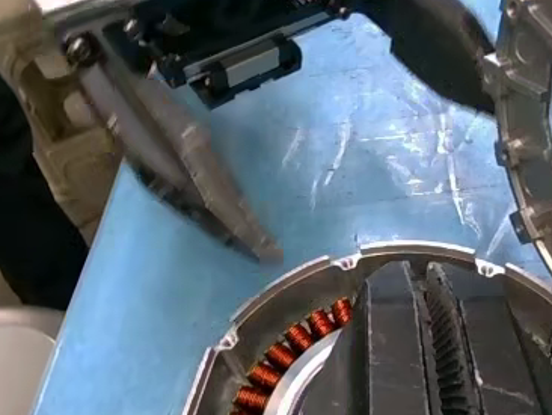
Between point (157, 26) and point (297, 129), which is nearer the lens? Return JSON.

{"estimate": "point (157, 26)"}

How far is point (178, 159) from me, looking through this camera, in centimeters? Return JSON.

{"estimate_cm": 14.7}

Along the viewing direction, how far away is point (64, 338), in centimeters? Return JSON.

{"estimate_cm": 20.0}

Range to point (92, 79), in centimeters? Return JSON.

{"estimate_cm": 15.9}

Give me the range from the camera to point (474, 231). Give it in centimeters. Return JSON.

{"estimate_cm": 18.8}

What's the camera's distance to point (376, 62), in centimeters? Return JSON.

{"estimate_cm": 25.9}

